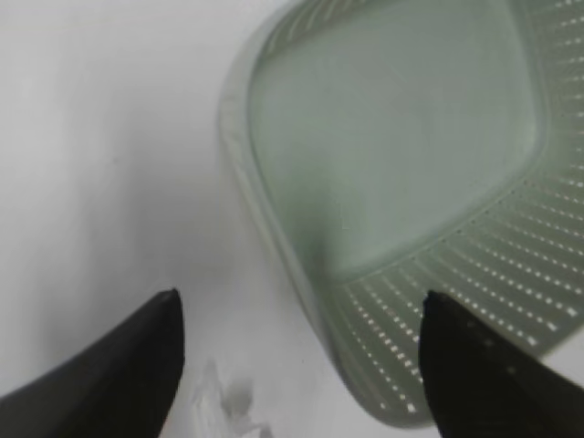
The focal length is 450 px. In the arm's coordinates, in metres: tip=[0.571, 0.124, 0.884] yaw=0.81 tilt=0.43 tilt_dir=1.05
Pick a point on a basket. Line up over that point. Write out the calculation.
Basket: at (392, 164)
Spot straight below the gripper: (214, 227)
Error right in the image ≈ 0.100 m
Error up in the image ≈ 0.022 m
Image right, in the arm's axes = (cos(yaw), sin(yaw)) = (cos(0.81), sin(0.81)) = (0.689, 0.724)
Image up, in the arm's axes = (-sin(yaw), cos(yaw)) = (-0.724, 0.689)
Move = error right × image right + error up × image up = 0.100 × (0.689, 0.724) + 0.022 × (-0.724, 0.689) = (0.053, 0.088) m
New position = tip + move = (0.571, 0.124) + (0.053, 0.088) = (0.624, 0.212) m
Length of the move = √(0.053² + 0.088²) = 0.103 m
Already lined up (within 0.02 m)? 0.103 ≥ 0.02, so no
